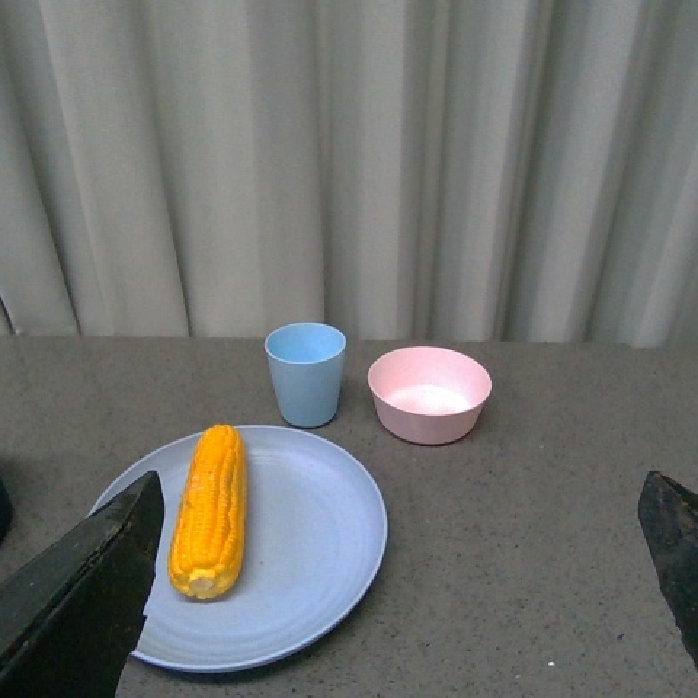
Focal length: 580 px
If you counted objects on each side of the photo's vertical midline, which side's count, left or right, would leave out the corn? right
Someone facing the camera is told to glance toward the corn. With 12 o'clock straight ahead, should they glance nearer 3 o'clock or 9 o'clock? 3 o'clock
